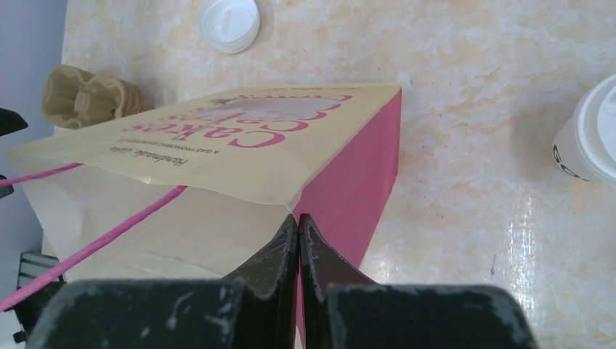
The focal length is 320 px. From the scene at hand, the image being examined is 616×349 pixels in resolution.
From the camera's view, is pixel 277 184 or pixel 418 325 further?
pixel 277 184

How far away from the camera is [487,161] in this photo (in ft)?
1.14

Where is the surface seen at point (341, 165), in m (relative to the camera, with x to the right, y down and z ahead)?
(0.018, -0.006, 0.177)

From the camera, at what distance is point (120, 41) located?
1.978 feet

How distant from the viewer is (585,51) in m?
0.32

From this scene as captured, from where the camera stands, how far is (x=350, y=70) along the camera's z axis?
0.42m

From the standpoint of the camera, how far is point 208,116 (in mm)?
258

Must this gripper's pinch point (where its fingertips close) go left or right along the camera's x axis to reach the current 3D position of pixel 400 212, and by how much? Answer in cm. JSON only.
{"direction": "right", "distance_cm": 11.6}

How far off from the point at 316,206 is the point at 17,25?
855 millimetres

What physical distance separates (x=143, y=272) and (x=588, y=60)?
0.47 m

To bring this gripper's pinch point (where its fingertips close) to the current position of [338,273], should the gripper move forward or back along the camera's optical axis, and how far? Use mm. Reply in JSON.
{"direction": "back", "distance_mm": 69}

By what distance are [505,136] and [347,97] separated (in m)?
0.19

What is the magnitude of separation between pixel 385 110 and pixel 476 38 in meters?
0.19

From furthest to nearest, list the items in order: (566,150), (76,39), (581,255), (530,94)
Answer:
(76,39) > (530,94) > (581,255) > (566,150)

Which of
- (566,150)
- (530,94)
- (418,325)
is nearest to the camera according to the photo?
(418,325)

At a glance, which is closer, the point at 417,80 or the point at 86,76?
the point at 417,80

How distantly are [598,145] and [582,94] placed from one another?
0.470 feet

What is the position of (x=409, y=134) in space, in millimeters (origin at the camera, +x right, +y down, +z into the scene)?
(123, -52, 383)

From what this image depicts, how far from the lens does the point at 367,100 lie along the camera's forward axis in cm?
28.1

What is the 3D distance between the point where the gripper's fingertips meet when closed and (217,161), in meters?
0.06

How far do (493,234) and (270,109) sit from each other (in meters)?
0.27

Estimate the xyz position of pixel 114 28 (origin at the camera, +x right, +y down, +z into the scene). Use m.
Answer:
(-0.383, -0.292, 0.613)

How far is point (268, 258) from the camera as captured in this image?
91mm

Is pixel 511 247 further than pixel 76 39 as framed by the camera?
No

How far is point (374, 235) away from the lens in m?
0.39

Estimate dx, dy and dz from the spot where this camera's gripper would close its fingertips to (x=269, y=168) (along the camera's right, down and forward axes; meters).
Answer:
(-0.015, -0.025, 0.004)

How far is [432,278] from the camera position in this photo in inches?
14.17
